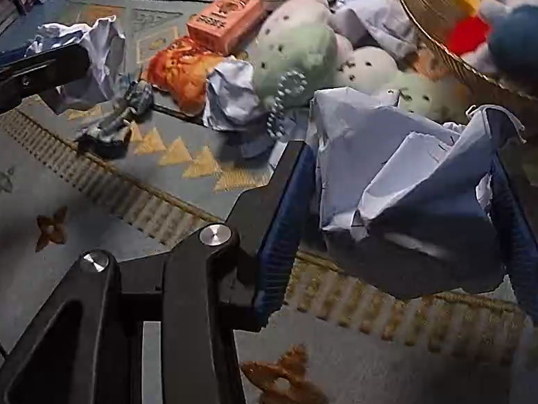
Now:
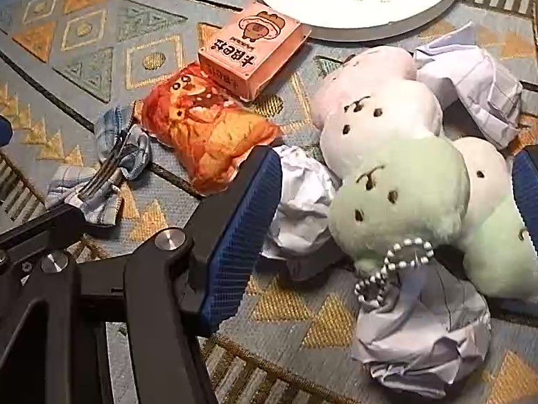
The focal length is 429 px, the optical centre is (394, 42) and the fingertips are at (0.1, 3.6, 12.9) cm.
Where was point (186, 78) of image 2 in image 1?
[179, 44]
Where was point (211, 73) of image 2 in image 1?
[196, 39]
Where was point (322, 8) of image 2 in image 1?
out of view
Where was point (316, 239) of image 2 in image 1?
[252, 110]
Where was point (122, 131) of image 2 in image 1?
[132, 83]
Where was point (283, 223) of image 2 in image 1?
[228, 98]
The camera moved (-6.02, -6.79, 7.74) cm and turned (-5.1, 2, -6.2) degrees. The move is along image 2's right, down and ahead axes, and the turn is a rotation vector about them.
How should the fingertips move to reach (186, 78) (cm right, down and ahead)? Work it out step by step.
In image 1: (179, 44)
Lens distortion: too large to triangulate
Depth by eye ≈ 22.9 cm
Right of the camera ≈ -12.1 cm
Down from the camera ≈ 2.1 cm
From the fingertips = (right, down, depth) - fingertips = (-12.1, 2.1, 22.9) - (0.1, 3.6, 12.9) = (-12.2, -1.5, 10.0) cm
If I closed now, would that point be between the fingertips? no
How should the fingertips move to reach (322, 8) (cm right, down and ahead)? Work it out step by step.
In image 1: out of view, so can't triangulate
Depth by eye ≈ 27.4 cm
Right of the camera = (x - centre x) × depth / focal length = (322 - 394) × 27.4 / 429 = -4.6 cm
Down from the camera = (y - centre y) × depth / focal length = (8 - 42) × 27.4 / 429 = -2.2 cm
From the fingertips = (right, down, depth) - fingertips = (-4.6, -2.2, 27.4) - (0.1, 3.6, 12.9) = (-4.7, -5.8, 14.5) cm
If I closed now, would that point be between the fingertips? no
